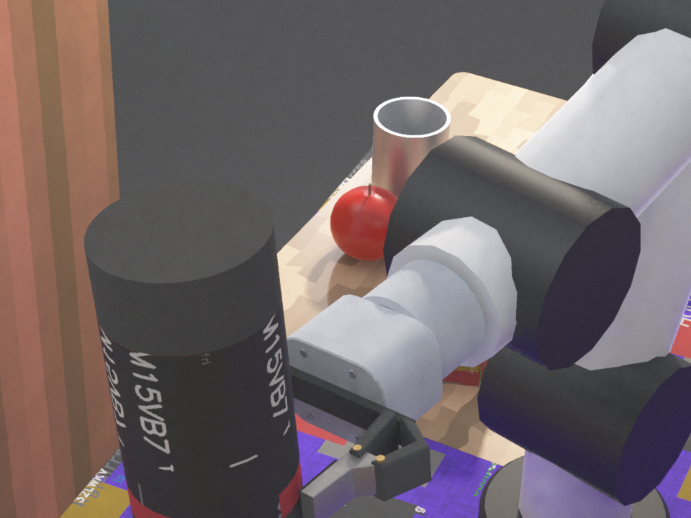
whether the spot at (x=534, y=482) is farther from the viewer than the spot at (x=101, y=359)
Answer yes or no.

no

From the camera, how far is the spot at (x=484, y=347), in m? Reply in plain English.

About 1.04 meters.

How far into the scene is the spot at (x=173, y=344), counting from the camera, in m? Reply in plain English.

Roughly 0.83 meters.

